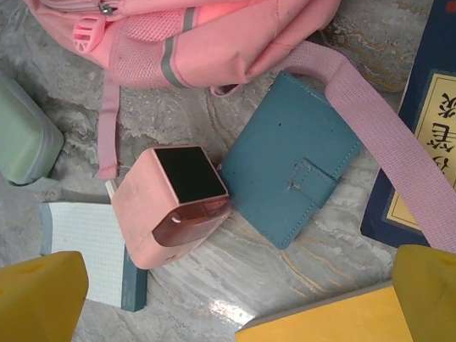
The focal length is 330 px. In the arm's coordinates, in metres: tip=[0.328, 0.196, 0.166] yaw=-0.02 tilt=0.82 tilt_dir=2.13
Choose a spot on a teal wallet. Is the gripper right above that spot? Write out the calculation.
Teal wallet: pixel (294, 159)
Where the gripper would land: (352, 231)
Error right in the picture ≈ -0.030 m
Error up in the picture ≈ 0.047 m
Picture right, in the arm's axes = (cos(yaw), sin(yaw)) = (cos(-0.02), sin(-0.02)) = (1.000, -0.020)
Picture up, in the arm's axes = (-sin(yaw), cos(yaw)) = (0.020, 1.000)
Move = error right * picture right + error up * picture up = -0.030 * (1.000, -0.020) + 0.047 * (0.020, 1.000) = (-0.029, 0.048) m
New position = tip + move = (0.328, 0.196) + (-0.029, 0.048) = (0.299, 0.244) m
Distance to move = sqrt((-0.029)^2 + 0.048^2) = 0.056 m
Lined up (within 0.02 m)? 0.056 >= 0.02, so no
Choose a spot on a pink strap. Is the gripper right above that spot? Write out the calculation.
Pink strap: pixel (396, 147)
Where the gripper would land: (352, 231)
Error right in the picture ≈ 0.035 m
Error up in the picture ≈ 0.048 m
Picture right, in the arm's axes = (cos(yaw), sin(yaw)) = (cos(-0.02), sin(-0.02)) = (1.000, -0.020)
Picture up, in the arm's axes = (-sin(yaw), cos(yaw)) = (0.020, 1.000)
Move = error right * picture right + error up * picture up = 0.035 * (1.000, -0.020) + 0.048 * (0.020, 1.000) = (0.036, 0.047) m
New position = tip + move = (0.328, 0.196) + (0.036, 0.047) = (0.364, 0.243) m
Distance to move = sqrt(0.036^2 + 0.047^2) = 0.059 m
Lined up (within 0.02 m)? 0.059 >= 0.02, so no
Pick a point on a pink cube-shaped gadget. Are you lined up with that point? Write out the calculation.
Pink cube-shaped gadget: pixel (171, 202)
Where the gripper would land: (352, 231)
Error right in the picture ≈ -0.096 m
Error up in the picture ≈ 0.020 m
Picture right, in the arm's axes = (cos(yaw), sin(yaw)) = (cos(-0.02), sin(-0.02)) = (1.000, -0.020)
Picture up, in the arm's axes = (-sin(yaw), cos(yaw)) = (0.020, 1.000)
Move = error right * picture right + error up * picture up = -0.096 * (1.000, -0.020) + 0.020 * (0.020, 1.000) = (-0.096, 0.022) m
New position = tip + move = (0.328, 0.196) + (-0.096, 0.022) = (0.232, 0.218) m
Distance to move = sqrt((-0.096)^2 + 0.022^2) = 0.098 m
Lined up (within 0.02 m)? 0.098 >= 0.02, so no
